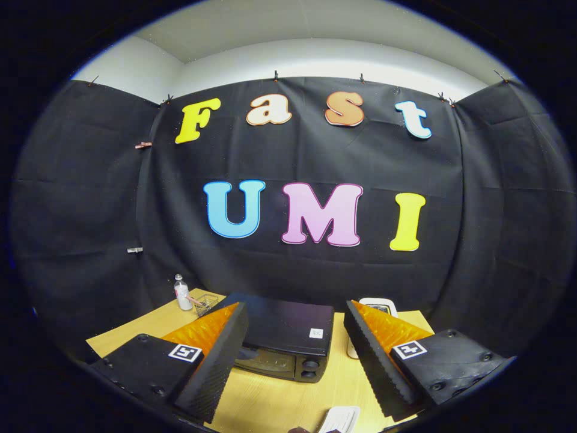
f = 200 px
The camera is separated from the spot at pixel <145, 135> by 0.913 meters.
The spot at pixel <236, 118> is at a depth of 0.889 meters.
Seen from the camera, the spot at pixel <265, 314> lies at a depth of 0.452 meters.
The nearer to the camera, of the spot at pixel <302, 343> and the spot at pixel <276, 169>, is the spot at pixel <302, 343>.
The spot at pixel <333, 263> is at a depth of 0.869 meters.
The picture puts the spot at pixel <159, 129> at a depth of 0.958 meters.
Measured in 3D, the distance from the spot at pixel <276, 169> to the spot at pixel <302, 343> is 0.785 meters.
